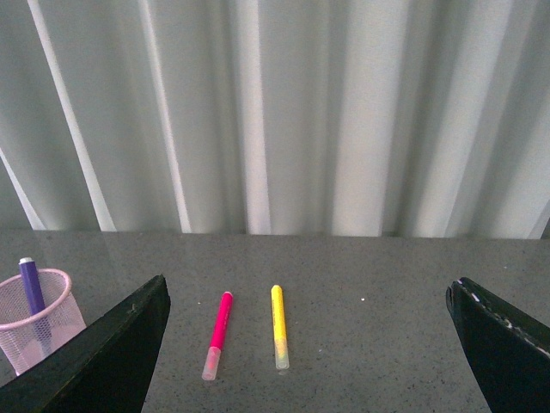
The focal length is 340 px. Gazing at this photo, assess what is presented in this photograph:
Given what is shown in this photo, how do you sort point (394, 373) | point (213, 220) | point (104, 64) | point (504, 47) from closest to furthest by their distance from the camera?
point (394, 373) < point (504, 47) < point (104, 64) < point (213, 220)

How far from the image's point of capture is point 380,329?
447 mm

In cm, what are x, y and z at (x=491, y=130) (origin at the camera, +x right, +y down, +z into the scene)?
(35.6, -13.3, 56.0)

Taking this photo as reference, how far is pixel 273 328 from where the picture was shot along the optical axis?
449 mm

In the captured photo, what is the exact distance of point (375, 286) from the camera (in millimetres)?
520

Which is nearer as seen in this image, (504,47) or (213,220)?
(504,47)

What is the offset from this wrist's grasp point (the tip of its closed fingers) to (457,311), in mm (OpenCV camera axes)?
(43, 5, -6)

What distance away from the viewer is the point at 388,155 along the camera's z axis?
56.9 cm

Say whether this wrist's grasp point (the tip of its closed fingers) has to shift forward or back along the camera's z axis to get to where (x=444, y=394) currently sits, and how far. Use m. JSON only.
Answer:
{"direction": "forward", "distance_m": 0.265}

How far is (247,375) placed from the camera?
15.47 inches

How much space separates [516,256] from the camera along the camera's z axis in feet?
1.91

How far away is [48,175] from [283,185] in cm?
44.4

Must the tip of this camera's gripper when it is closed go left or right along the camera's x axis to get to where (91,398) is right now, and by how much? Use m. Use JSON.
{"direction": "left", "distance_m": 0.044}

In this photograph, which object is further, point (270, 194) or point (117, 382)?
point (270, 194)

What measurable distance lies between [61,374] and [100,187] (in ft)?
2.04

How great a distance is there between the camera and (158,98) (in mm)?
533

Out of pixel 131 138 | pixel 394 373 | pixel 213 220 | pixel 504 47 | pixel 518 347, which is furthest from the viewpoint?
pixel 213 220

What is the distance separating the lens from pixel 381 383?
380 mm

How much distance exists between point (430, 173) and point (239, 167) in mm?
338

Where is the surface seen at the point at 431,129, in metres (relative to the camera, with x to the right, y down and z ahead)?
(0.256, -0.133, 0.558)

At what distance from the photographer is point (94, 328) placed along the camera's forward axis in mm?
75

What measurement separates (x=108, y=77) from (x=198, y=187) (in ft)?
0.75

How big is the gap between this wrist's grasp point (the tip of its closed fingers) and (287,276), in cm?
45.3

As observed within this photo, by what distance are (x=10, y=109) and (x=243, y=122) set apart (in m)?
0.39

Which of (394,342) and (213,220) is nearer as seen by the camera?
(394,342)

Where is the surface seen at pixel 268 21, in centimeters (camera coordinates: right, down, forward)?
(-1.0, -26.1, 47.0)

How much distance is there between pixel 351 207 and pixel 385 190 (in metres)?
0.07
